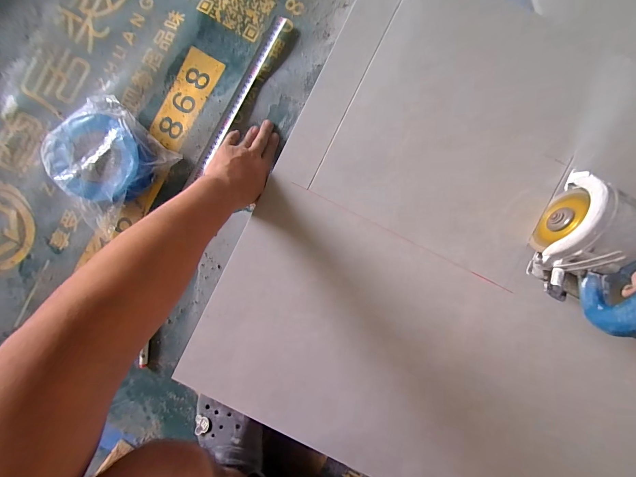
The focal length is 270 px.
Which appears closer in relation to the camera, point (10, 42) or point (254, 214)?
point (254, 214)

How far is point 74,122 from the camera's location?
0.44 meters

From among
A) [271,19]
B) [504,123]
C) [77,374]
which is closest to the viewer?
[77,374]

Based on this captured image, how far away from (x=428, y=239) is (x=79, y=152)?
567 mm

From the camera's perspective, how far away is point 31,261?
0.50m

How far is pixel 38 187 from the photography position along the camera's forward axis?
1.563ft

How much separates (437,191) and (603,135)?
26.8 cm

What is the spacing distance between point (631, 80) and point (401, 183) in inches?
14.81

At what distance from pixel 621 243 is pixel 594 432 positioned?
327 millimetres

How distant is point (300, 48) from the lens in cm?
47.1

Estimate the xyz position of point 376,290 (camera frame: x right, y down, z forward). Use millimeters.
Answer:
(92, 81, 428)

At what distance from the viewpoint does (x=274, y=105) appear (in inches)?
18.74

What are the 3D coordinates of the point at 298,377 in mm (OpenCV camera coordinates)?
(-31, 218, 429)

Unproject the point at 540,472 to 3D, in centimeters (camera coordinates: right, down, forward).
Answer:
(35.3, 37.1, 43.4)

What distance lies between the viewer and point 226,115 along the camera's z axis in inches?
18.65

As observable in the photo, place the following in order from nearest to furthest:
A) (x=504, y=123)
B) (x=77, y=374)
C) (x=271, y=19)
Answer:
(x=77, y=374)
(x=504, y=123)
(x=271, y=19)

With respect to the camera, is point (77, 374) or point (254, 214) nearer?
point (77, 374)

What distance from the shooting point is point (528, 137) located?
0.41 m

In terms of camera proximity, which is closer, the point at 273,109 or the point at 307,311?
the point at 307,311

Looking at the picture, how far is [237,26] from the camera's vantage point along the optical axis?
473mm

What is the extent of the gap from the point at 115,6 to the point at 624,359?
102.0 cm

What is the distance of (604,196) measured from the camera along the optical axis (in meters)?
0.33

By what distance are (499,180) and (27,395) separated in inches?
20.94
